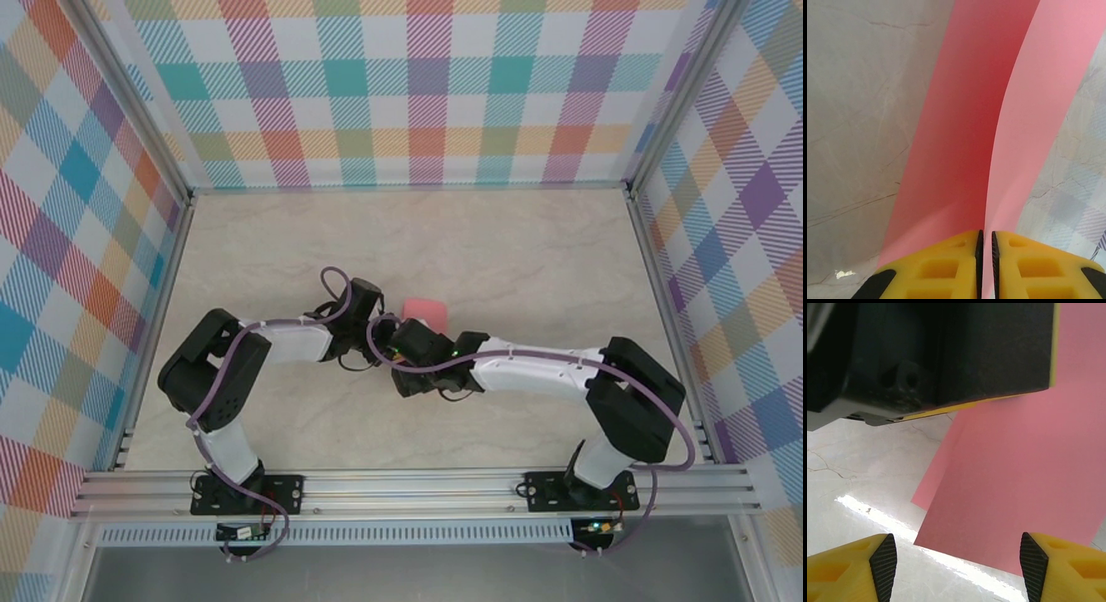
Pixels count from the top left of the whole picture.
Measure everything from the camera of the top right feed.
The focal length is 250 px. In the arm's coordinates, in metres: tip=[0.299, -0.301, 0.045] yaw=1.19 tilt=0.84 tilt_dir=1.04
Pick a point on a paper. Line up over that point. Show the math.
Paper: pixel (1039, 124)
Spot straight below the gripper: (945, 210)
Gap right in the picture ≈ 0.067 m
Gap up in the picture ≈ 0.017 m
Picture right, in the arm's axes = (cos(yaw), sin(yaw)) = (cos(1.19), sin(1.19)) = (0.372, 0.928)
Picture up, in the arm's axes = (-sin(yaw), cos(yaw)) = (-0.928, 0.372)
Move = gap right × picture right + gap up × picture up = 0.067 × (0.372, 0.928) + 0.017 × (-0.928, 0.372) = (0.009, 0.069) m
New position = tip + move = (0.299, -0.301) + (0.009, 0.069) = (0.308, -0.232) m
Distance to move = √(0.009² + 0.069²) = 0.070 m
Lined up before moving (within 0.02 m)? 0.070 ≥ 0.02, so no
